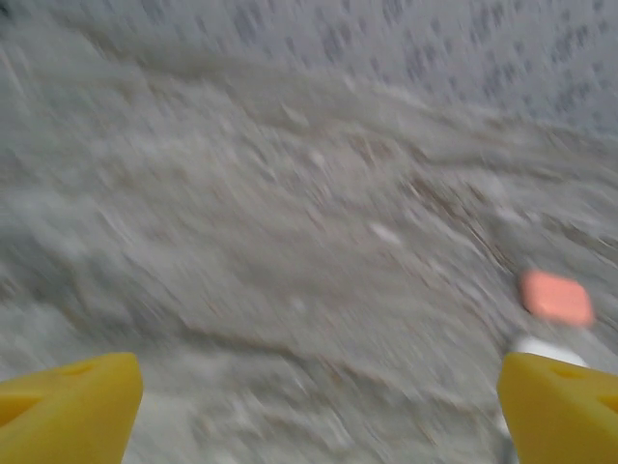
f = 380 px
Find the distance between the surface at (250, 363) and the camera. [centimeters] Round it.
~26 cm.
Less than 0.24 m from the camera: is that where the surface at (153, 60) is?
No.
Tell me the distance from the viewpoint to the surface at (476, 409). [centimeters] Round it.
~28 cm.
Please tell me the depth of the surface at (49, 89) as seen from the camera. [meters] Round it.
~0.37 m.
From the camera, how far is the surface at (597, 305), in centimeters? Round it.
~36 cm.
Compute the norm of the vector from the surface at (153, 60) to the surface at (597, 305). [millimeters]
~539 mm.
